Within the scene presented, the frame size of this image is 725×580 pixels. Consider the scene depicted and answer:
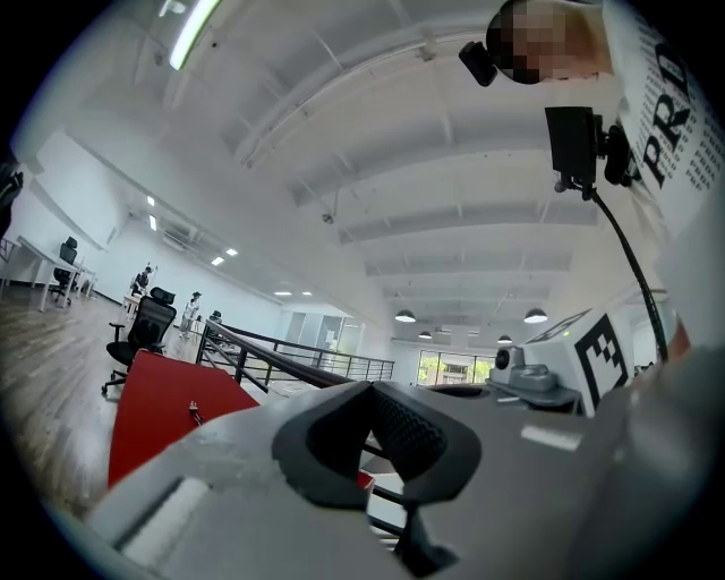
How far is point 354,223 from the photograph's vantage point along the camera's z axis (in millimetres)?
3237

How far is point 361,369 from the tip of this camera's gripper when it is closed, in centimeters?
536.5

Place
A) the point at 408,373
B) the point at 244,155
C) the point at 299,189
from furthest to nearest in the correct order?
the point at 408,373, the point at 299,189, the point at 244,155

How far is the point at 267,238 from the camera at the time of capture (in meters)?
2.397

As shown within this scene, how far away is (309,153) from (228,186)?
48.15 inches

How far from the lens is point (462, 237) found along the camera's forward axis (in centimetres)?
292.7

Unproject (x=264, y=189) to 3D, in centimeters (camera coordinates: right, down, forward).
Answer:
(-159.1, -166.8, 222.1)

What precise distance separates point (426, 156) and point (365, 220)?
1.633 meters

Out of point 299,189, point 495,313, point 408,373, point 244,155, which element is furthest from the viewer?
point 408,373

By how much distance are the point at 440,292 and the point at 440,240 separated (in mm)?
2087

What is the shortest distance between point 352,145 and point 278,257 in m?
1.985

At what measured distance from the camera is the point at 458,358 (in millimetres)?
5170

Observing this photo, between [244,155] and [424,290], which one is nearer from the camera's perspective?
[244,155]

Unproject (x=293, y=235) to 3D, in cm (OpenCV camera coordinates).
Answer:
(-126.4, -106.6, 280.7)

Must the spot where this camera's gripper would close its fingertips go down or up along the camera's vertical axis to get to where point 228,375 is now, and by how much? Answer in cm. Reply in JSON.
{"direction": "down", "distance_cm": 44.4}

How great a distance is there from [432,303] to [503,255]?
2.861 meters

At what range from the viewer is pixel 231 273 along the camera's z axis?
4.514m

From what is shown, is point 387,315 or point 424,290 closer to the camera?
point 424,290

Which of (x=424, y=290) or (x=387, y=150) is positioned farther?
(x=424, y=290)

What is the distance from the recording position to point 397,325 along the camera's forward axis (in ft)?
19.809

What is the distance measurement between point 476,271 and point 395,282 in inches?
91.03

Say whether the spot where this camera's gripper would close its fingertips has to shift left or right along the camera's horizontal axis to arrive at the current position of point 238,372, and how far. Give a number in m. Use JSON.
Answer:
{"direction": "left", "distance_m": 0.923}

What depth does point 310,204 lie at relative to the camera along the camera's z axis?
275.1 cm

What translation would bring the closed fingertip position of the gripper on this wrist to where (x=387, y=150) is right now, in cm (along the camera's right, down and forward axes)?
(27.5, -188.1, 165.3)

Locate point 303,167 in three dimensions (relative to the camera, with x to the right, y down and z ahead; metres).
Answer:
(-0.920, -1.894, 2.097)

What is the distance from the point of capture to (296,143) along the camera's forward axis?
5.677ft

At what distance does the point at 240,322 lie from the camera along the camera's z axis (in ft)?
16.021
